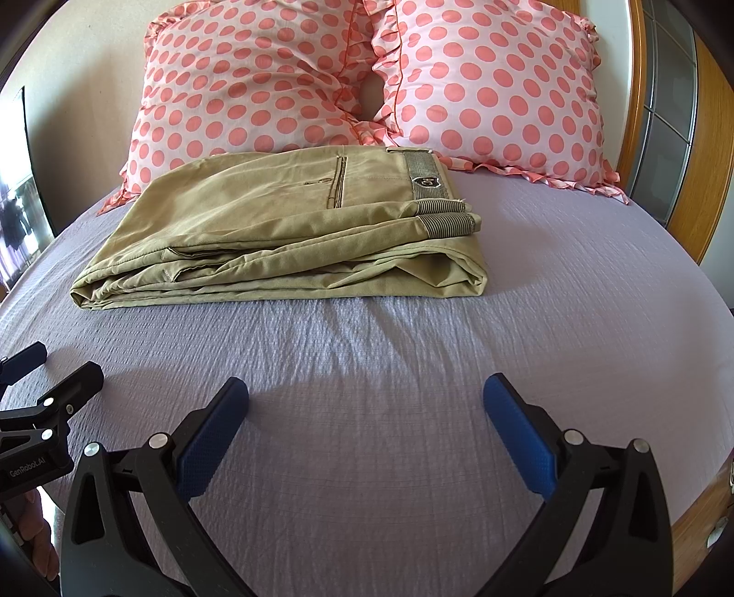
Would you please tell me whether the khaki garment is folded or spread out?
The khaki garment is folded.
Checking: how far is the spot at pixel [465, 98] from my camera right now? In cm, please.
28.2
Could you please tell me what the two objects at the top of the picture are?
Polka-dot pillows with ruffled edges
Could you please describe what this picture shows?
A folded khaki garment lies on a bed with a pale purple-grey sheet, in front of two pink polka-dot pillows, with black gripper fingers with blue pads in the foreground.
